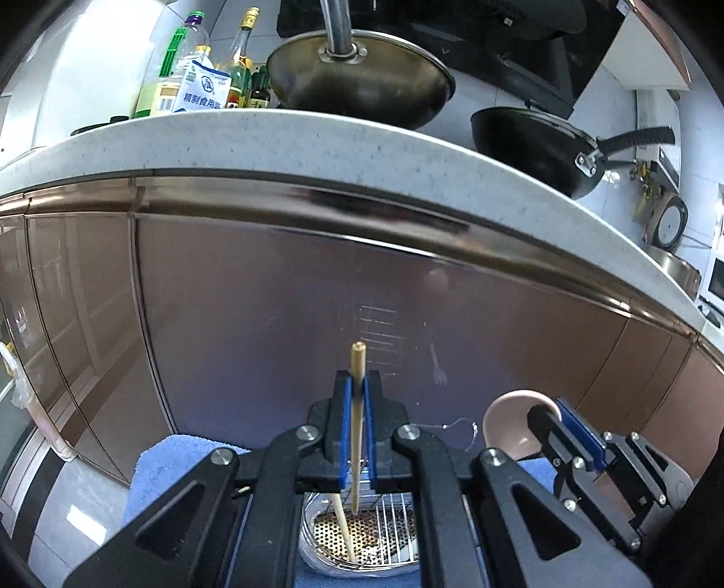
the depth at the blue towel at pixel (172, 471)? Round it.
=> 8in
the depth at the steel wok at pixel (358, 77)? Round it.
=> 11in
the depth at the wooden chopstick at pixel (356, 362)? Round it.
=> 5in
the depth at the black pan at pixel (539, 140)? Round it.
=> 13in
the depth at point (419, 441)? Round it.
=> 3in
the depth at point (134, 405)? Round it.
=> 10in
